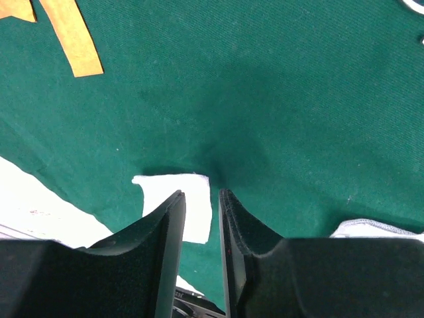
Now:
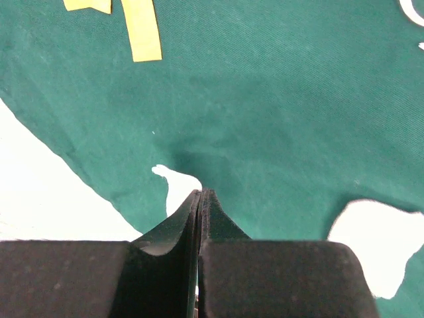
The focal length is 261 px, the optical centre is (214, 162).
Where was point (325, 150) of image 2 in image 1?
[308, 166]
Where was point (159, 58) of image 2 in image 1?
[101, 72]
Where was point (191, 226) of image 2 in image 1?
on the gripper
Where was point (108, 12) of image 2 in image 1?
[33, 21]
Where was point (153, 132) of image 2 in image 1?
[117, 148]
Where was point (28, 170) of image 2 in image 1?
[12, 182]
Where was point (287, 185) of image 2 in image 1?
[269, 201]
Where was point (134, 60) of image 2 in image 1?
[75, 75]
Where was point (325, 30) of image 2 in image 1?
[291, 26]
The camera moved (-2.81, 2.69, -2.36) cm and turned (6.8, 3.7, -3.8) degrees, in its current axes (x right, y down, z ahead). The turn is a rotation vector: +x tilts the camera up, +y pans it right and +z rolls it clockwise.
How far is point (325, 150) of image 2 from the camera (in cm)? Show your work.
Match in image 1: (308, 166)
Lens distortion: small
Corrected for the turn = (308, 166) rotated by (-6.8, -3.7, 3.8) degrees = (289, 202)
Shift in y = 202 - 150 = 52 px
Pixels from centre = 202 - 162 = 40 px
Depth = (focal length × move down - pixels from centre × move ahead) / shift = (261 × 2.69 - 40 × (-2.36)) / 52 = (702.09 - (-94.4)) / 52 = 796.49 / 52 = 15.3 cm
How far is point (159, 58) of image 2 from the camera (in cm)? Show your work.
Match in image 1: (101, 72)
Lens distortion: small
Corrected for the turn = (101, 72) rotated by (-6.8, -3.7, 3.8) degrees = (90, 96)
Shift in x = 90 - 159 = -69 px
Pixels from centre = 90 - 214 = -124 px
Depth = (focal length × move right - pixels from centre × move ahead) / shift = (261 × (-2.81) - (-124) × (-2.36)) / (-69) = (-733.41 - 292.64) / (-69) = -1026.05 / (-69) = 14.9 cm
